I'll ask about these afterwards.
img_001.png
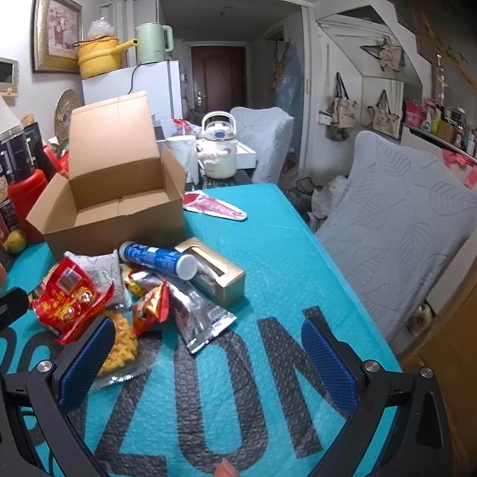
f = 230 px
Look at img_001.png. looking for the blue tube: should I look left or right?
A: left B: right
A

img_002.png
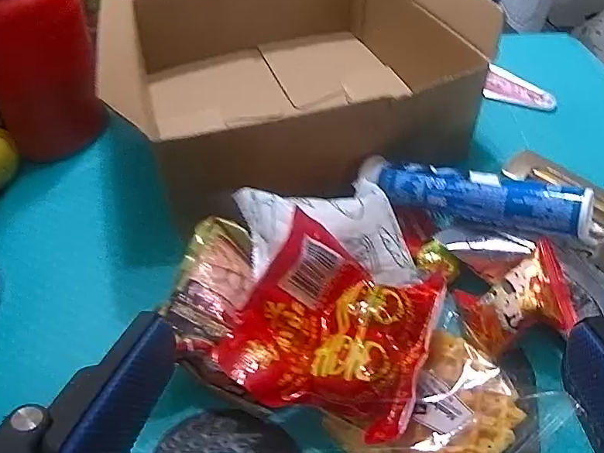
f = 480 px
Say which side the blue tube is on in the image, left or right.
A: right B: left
A

